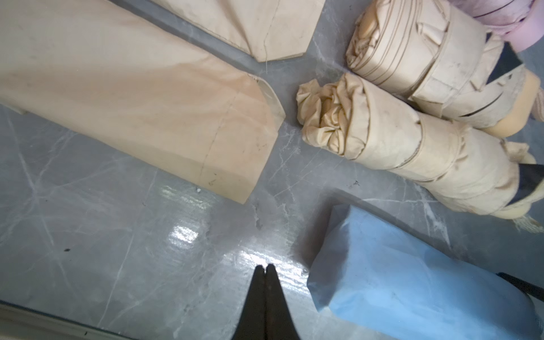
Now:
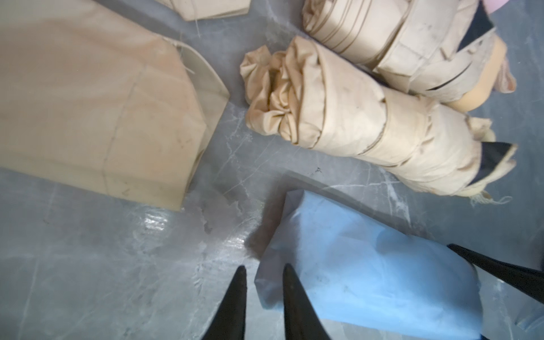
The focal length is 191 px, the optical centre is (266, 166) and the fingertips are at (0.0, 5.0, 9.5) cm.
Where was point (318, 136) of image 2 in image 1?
[362, 148]
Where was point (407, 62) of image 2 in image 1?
[440, 92]
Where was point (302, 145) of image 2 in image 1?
[346, 156]
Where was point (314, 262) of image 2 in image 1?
[363, 267]
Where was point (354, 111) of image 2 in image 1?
[393, 129]
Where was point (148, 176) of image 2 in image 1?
[233, 170]
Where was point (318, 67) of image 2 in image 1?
[363, 95]
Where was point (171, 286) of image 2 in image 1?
[225, 273]
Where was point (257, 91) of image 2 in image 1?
[310, 112]
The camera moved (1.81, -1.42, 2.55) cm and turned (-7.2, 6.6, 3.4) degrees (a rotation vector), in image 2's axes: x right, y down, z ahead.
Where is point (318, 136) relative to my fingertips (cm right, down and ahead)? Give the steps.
Match in image 1: (362, 148)
Lens distortion: small
Without the rotation = (362, 148) rotated by (7.2, -6.6, -3.4) degrees = (336, 120)
Parallax in x = 336 - 318 = 18 px
Pixels from centre = 336 - 266 = 70 px
Depth = (focal length * move right - pixels from centre * move ahead) / parallax = (191 * 1.81 - 70 * 2.55) / 18 = (345.71 - 178.5) / 18 = 167.21 / 18 = 9.3 cm
Right of the camera = (x - centre x) * depth / focal length = (318 - 266) * 9.3 / 191 = 2.5 cm
Down from the camera = (y - centre y) * depth / focal length = (136 - 166) * 9.3 / 191 = -1.5 cm
Offset = (right, down, depth) - fingertips = (2.5, -1.5, 9.3) - (0.0, 5.0, 9.5) = (2.5, -6.5, -0.2) cm
If I closed now, would that point be between the fingertips? no
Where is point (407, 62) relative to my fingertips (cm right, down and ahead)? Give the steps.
Match in image 1: (440, 92)
Lens distortion: small
Without the rotation = (440, 92) rotated by (7.2, -6.6, -3.4) degrees = (407, 62)
Parallax in x = 407 - 407 = 0 px, too small to triangulate
Estimated depth ≈ 11.2 cm
Right of the camera ≈ 8.4 cm
Down from the camera ≈ -5.8 cm
Offset = (right, down, depth) - fingertips = (8.4, -5.8, 11.2) - (0.0, 5.0, 9.5) = (8.4, -10.8, 1.7) cm
If I closed now, would that point be between the fingertips? no
